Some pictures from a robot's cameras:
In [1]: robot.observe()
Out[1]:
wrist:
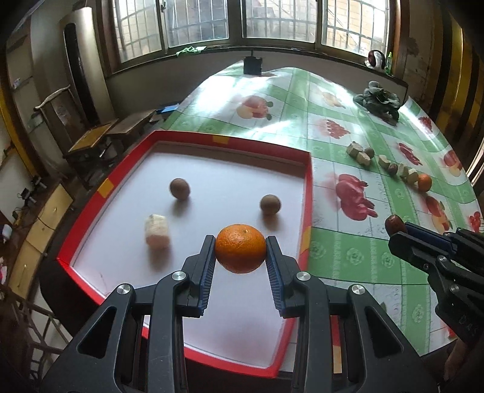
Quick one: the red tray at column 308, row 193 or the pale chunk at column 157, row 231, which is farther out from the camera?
the red tray
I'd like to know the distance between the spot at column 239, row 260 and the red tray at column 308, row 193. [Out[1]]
0.138 meters
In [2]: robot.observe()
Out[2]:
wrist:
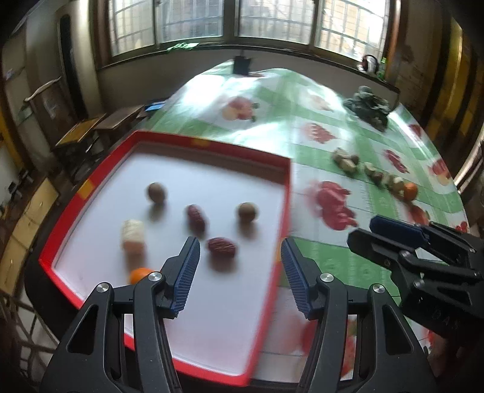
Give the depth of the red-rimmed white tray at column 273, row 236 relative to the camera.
0.197 meters
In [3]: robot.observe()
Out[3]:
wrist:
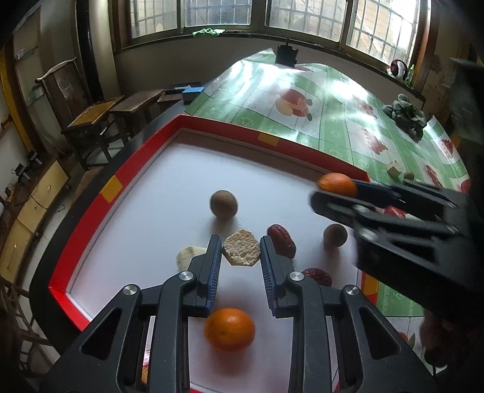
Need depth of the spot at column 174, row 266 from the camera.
0.141 meters
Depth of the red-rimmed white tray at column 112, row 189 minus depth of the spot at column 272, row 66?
-0.205 meters
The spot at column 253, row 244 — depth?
0.116 meters
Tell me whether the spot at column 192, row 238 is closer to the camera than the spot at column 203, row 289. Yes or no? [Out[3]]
no
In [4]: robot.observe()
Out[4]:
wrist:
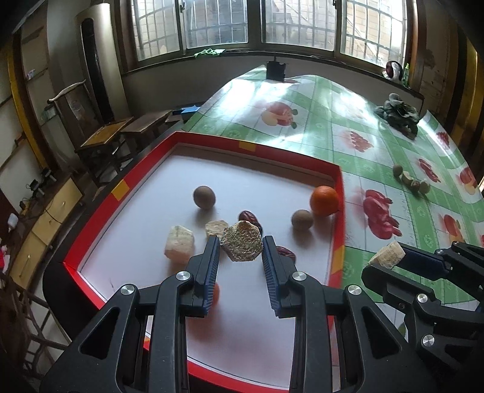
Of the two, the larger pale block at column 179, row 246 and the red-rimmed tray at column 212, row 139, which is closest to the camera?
the larger pale block
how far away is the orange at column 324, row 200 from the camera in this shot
0.184 meters
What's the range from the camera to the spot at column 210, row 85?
1.302 meters
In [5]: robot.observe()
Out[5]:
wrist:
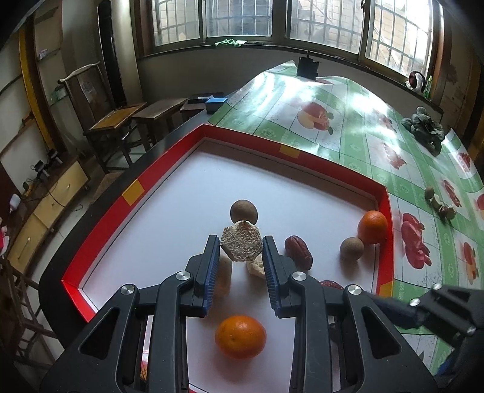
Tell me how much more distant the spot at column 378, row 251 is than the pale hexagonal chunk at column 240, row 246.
0.037 meters
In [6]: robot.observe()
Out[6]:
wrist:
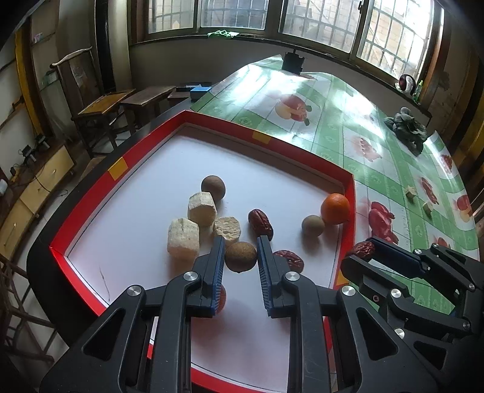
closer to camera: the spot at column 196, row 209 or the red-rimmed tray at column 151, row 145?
the spot at column 196, row 209
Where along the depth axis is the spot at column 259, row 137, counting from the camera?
0.240 meters
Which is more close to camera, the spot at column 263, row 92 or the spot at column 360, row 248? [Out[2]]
the spot at column 360, row 248
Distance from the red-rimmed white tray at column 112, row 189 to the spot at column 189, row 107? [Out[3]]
0.180 meters
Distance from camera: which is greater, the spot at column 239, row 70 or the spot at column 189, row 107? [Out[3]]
the spot at column 239, row 70
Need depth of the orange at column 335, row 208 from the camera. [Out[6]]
0.175 meters
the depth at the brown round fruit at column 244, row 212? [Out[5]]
0.154 meters
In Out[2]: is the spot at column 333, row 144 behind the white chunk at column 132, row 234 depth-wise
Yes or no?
yes
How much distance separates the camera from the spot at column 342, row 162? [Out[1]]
0.275 meters
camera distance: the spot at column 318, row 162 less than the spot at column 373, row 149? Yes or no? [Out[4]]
yes
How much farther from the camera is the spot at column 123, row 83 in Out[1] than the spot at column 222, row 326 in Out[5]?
1.197 meters
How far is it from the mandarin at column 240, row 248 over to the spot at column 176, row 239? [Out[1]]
0.109 meters
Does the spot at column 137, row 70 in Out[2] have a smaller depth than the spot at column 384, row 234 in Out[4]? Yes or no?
no
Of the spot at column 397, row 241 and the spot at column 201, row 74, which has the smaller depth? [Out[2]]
the spot at column 397, row 241
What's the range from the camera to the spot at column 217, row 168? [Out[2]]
0.259 meters
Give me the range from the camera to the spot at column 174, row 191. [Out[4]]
0.230 meters
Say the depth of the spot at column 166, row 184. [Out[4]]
0.239 meters
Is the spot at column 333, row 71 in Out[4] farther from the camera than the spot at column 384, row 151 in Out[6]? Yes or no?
yes
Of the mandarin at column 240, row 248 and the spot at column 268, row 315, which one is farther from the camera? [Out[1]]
the spot at column 268, row 315
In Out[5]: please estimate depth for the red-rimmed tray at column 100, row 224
0.140 meters
